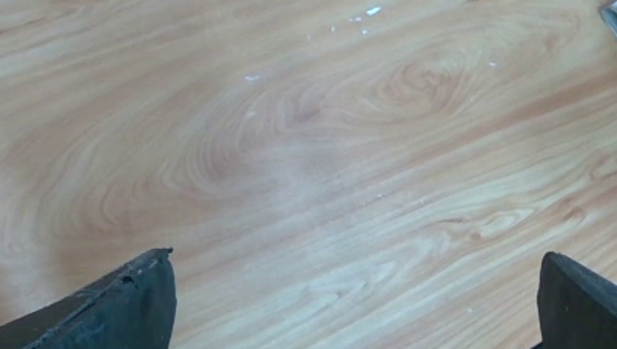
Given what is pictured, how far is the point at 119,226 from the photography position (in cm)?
31.2

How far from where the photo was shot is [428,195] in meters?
0.363

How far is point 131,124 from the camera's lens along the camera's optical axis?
31.8 cm

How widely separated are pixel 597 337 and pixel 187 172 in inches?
9.52

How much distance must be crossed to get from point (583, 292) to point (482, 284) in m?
0.263

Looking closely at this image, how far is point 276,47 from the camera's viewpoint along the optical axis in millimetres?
343

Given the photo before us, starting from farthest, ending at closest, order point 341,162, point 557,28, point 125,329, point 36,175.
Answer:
point 557,28, point 341,162, point 36,175, point 125,329

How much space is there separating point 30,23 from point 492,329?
0.928 feet

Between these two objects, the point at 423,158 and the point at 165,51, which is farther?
the point at 423,158

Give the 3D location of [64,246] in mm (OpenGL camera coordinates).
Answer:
(-108, -32, -304)

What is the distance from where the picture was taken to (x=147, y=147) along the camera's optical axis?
0.319 metres

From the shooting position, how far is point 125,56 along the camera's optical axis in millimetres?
319

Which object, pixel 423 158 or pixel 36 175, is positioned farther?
pixel 423 158

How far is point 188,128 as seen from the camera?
326 mm

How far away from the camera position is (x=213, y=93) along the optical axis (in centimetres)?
33.1

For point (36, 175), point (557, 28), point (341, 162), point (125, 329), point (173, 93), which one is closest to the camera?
point (125, 329)

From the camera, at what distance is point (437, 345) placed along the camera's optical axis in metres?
0.358

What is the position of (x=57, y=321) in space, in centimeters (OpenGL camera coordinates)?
(-3.7, -2.2, -10.2)

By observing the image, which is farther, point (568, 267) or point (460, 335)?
point (460, 335)

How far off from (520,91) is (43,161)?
26.1 cm

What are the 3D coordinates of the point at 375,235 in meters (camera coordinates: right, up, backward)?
(0.036, -0.032, -0.352)

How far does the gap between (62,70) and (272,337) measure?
0.521ft

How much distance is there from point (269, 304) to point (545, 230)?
172 mm
